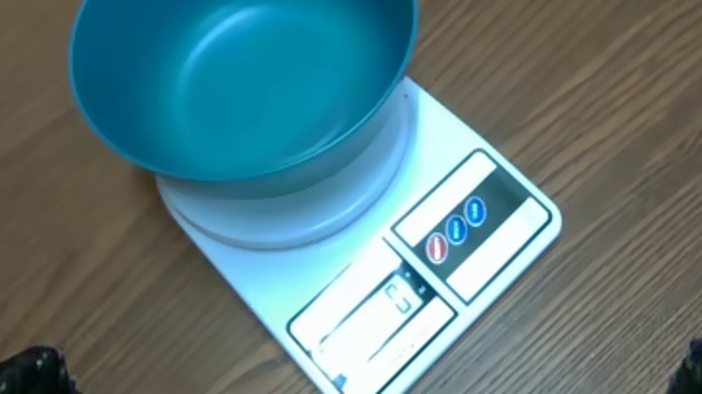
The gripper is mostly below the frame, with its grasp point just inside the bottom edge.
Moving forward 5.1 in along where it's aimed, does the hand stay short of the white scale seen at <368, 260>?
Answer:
Yes
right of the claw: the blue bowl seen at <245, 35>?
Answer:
No
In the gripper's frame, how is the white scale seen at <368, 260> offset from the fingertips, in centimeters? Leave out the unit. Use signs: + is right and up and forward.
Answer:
-0.4, -11.4, 19.6
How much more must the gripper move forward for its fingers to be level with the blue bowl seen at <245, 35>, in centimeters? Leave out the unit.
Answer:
28.9
